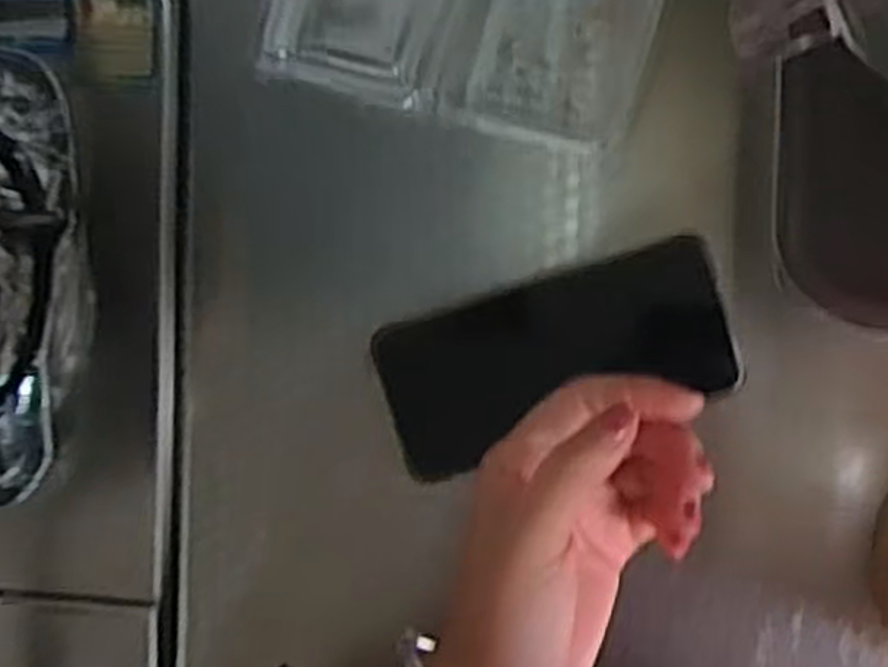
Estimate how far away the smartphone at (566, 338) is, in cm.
50.5
